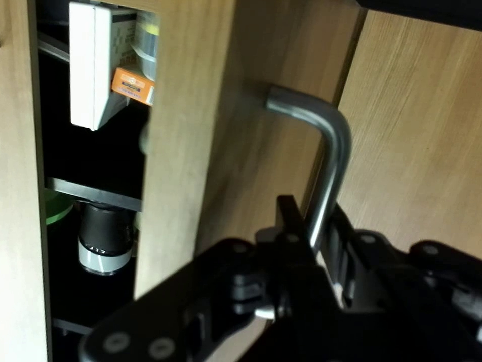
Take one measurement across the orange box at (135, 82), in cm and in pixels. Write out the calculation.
Actual size: about 4.6 cm
Endpoints: (129, 97), (140, 71)
Size in the image = sqrt((140 - 129)^2 + (97 - 71)^2) = 28 px
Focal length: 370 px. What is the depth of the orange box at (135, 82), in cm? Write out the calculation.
Distance from the camera = focal length * actual size / size in the image = 370 * 4.6 / 28 = 60.8 cm
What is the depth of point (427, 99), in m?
0.495
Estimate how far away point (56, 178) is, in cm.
65.0
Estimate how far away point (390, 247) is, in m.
0.123
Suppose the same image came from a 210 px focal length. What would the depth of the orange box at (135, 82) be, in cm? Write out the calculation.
Distance from the camera = focal length * actual size / size in the image = 210 * 4.6 / 28 = 34.5 cm
